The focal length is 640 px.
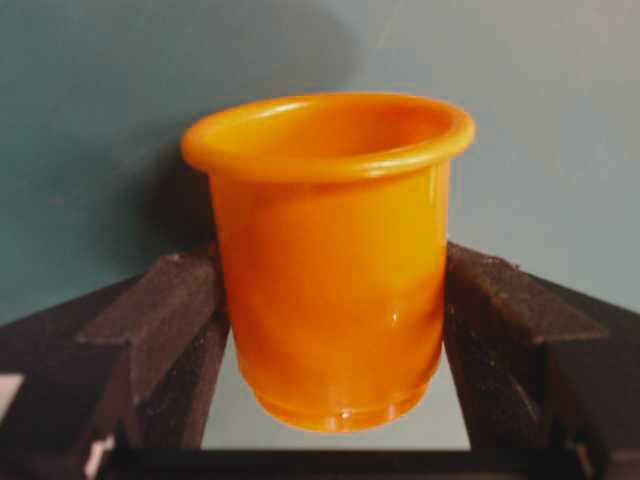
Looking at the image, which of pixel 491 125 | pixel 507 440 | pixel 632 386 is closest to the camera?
pixel 632 386

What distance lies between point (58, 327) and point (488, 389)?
0.276 feet

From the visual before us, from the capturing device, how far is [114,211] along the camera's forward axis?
15.5 centimetres

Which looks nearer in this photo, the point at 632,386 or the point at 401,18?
the point at 632,386

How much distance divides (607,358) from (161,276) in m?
0.081

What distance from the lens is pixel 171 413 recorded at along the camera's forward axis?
11.6 centimetres

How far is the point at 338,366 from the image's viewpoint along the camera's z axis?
0.127 metres

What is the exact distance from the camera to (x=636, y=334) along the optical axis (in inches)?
3.81

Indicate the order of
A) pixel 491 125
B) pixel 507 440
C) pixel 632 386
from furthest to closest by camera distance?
1. pixel 491 125
2. pixel 507 440
3. pixel 632 386

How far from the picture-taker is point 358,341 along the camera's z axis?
0.125 m

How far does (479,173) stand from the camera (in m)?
0.178

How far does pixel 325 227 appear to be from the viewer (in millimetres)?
114

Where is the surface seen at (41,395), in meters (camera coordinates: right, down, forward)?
(-0.037, 0.022, 0.087)

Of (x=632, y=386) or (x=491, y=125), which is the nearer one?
(x=632, y=386)

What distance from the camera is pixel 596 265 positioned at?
0.200 m

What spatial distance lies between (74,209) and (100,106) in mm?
26

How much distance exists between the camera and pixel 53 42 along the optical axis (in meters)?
0.139

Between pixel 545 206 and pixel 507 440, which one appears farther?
pixel 545 206

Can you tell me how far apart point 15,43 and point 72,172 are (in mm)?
31

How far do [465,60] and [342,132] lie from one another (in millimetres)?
43

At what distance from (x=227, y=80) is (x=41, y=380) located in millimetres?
87

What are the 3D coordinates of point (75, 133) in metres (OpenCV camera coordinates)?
(-0.054, -0.024, 0.146)

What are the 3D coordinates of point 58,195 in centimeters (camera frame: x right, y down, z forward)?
(-5.9, -1.0, 15.0)
